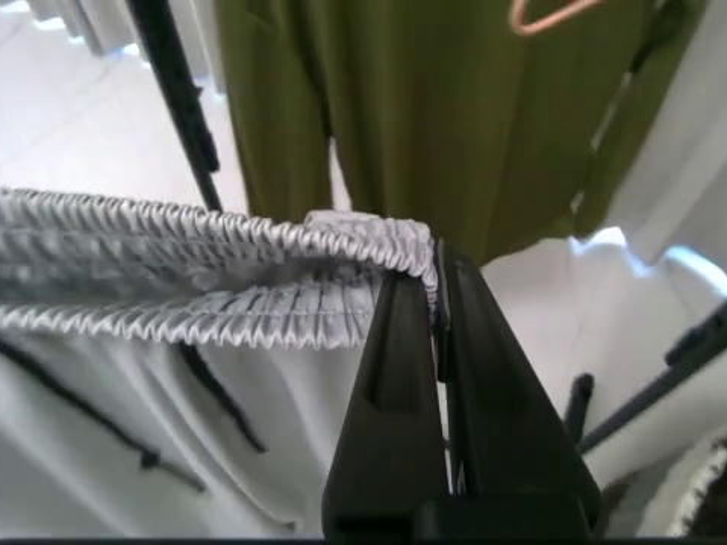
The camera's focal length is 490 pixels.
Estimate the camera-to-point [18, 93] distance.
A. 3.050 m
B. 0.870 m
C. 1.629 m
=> C
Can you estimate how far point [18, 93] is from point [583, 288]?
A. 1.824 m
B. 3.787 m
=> A
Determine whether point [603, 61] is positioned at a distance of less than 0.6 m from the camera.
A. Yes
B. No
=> A
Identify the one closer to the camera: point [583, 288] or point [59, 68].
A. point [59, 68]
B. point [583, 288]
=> B
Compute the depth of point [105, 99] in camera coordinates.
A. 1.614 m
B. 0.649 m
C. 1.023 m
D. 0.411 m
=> A
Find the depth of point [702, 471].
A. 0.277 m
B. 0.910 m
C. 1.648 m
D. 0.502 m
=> D
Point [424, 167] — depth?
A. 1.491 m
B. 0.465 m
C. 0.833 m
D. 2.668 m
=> B
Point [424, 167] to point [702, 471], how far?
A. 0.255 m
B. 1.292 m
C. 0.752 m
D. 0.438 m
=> D
